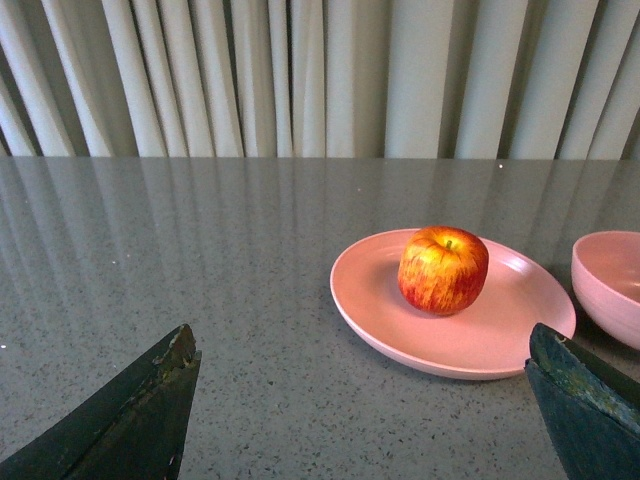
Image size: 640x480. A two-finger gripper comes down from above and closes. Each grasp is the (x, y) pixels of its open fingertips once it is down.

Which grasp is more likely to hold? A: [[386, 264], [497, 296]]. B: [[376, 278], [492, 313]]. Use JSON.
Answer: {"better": "A", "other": "slips"}

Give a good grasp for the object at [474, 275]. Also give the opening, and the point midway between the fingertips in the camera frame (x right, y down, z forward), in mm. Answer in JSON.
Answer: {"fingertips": [[387, 264], [498, 285]], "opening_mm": 88, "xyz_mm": [99, 23, 327]}

